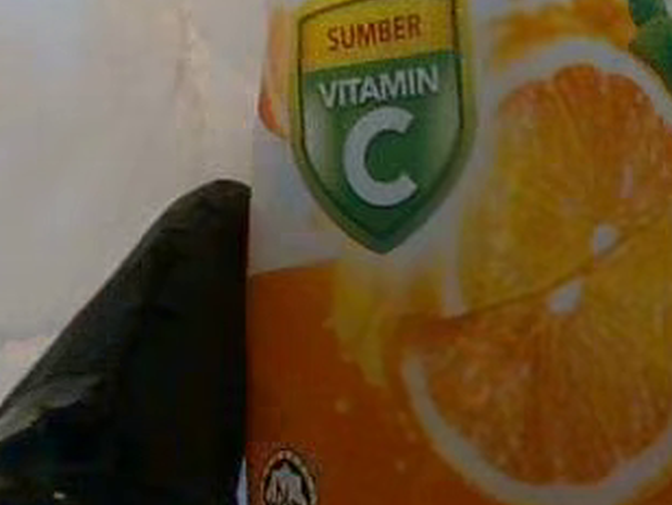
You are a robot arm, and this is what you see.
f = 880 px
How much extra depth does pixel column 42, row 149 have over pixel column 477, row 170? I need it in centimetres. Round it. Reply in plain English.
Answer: The gap is 4 cm.
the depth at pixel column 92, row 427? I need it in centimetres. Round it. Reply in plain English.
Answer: Close to 7 cm.
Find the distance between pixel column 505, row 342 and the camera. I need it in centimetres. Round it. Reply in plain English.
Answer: Approximately 7 cm.
